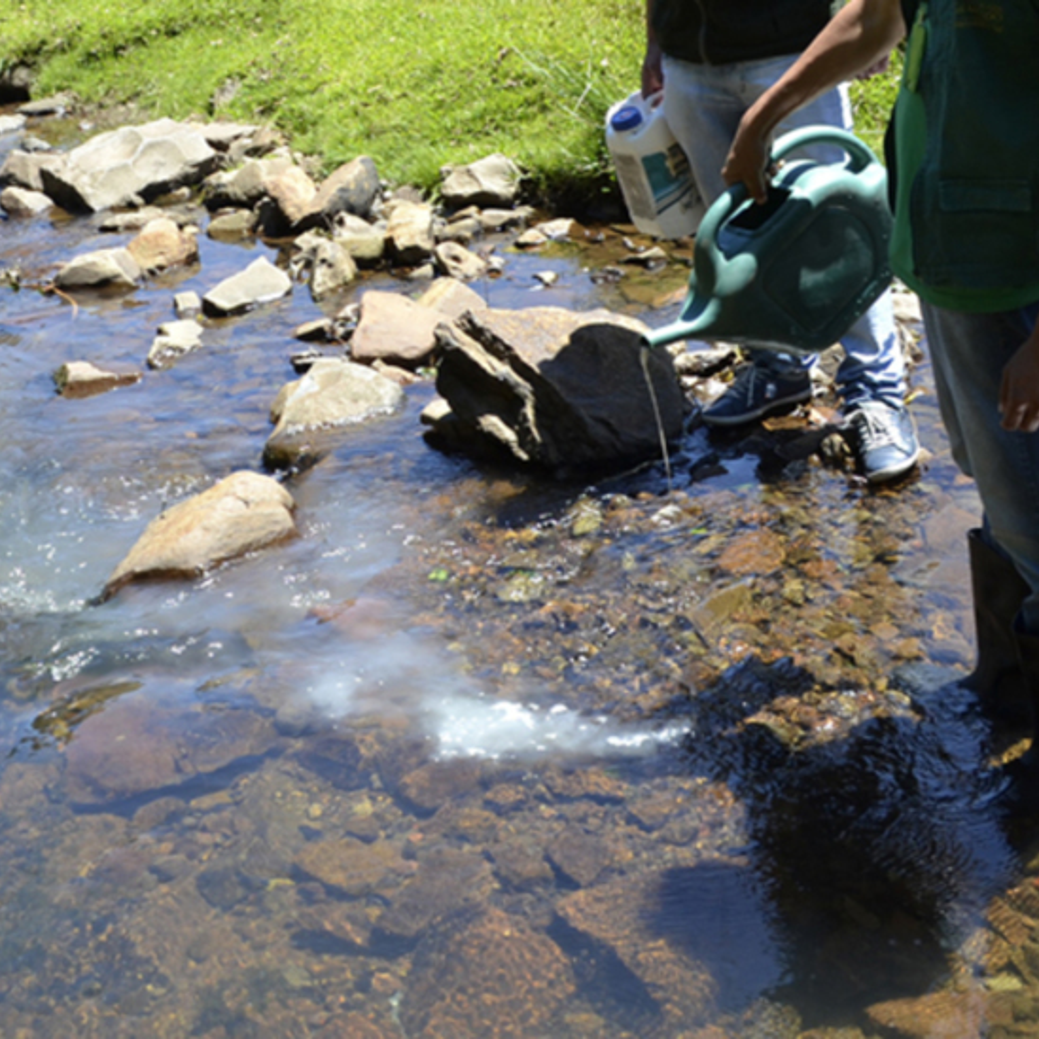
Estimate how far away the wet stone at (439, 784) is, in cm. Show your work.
Opposite edges: (403, 802), (478, 763)
Actual size ≈ 19.3 cm
Size in pixels = √((478 − 403)² + (802 − 763)²) = 85 px
Focal length ≈ 1270 px
Distance from the camera = focal length × actual size ÷ size in pixels = 1270 × 19.3 ÷ 85 = 288.4 cm
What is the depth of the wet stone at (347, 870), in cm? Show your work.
Opposite edges: (295, 855), (413, 870)
Actual size ≈ 24.6 cm
Size in pixels = √((413 − 295)² + (870 − 855)²) = 119 px
Distance from the camera = focal length × actual size ÷ size in pixels = 1270 × 24.6 ÷ 119 = 262.5 cm
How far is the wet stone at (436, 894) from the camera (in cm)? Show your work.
Opposite edges: (376, 927), (488, 864)
Actual size ≈ 25.8 cm
Size in pixels = √((488 − 376)² + (927 − 864)²) = 129 px
Distance from the camera = focal length × actual size ÷ size in pixels = 1270 × 25.8 ÷ 129 = 254.0 cm
